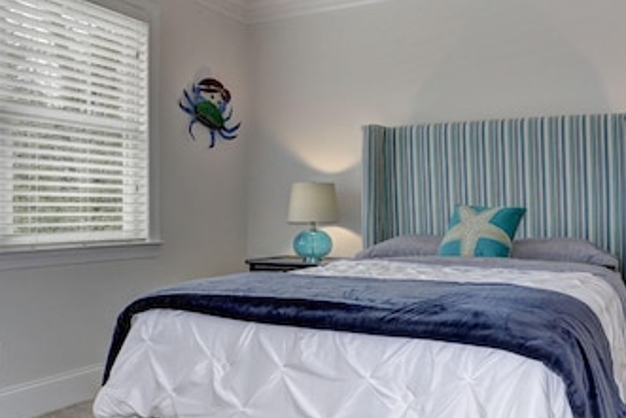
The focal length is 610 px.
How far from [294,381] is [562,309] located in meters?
0.86

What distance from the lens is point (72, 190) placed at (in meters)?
3.79

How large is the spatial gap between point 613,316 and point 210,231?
309 centimetres

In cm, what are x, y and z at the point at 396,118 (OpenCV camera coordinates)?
(61, -65, 434)

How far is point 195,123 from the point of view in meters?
4.57

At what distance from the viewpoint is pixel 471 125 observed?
3.88m

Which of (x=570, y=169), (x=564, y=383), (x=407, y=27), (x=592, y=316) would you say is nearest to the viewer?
(x=564, y=383)

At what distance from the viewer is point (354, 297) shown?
202cm

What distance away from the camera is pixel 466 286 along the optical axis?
7.01 feet

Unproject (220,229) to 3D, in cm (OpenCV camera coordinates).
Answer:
(-66, 16, 478)

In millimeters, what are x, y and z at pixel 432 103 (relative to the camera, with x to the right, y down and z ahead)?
(835, -734, 4189)

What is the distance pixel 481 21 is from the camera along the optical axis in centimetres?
399

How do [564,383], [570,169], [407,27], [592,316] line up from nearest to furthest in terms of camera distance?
1. [564,383]
2. [592,316]
3. [570,169]
4. [407,27]

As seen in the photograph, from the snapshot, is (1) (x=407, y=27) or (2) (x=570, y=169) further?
(1) (x=407, y=27)

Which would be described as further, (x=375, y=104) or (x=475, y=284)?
(x=375, y=104)

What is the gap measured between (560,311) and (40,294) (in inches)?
112

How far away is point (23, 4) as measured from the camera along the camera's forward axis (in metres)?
3.52

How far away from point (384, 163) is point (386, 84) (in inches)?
23.7

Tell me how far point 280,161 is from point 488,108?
5.62ft

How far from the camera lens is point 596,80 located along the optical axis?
357cm

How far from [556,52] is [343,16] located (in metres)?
1.63

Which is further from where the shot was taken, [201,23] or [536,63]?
[201,23]

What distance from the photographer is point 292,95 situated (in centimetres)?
484
